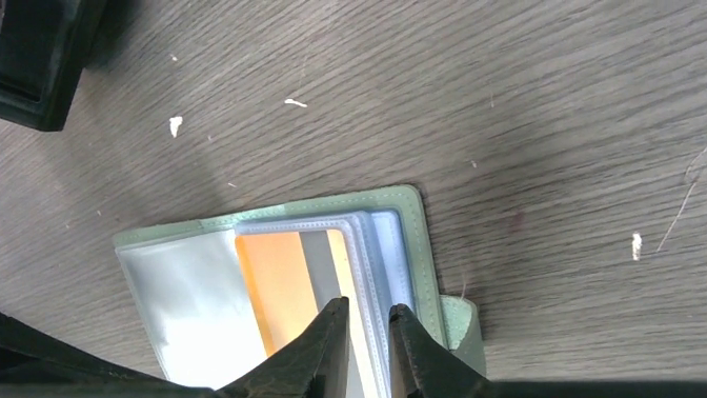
Operator: To shift the view from the sage-green bifold at pixel (411,227) toward the orange credit card at pixel (278,279), should the camera pan left or right?
(1) left (2) right
Robot: (1)
Operator: If a flashlight at the sage-green bifold at pixel (411,227) were aimed straight at the orange credit card at pixel (278,279), which way across the photo would its beam point, left or right?
(1) right (2) left
Robot: (2)
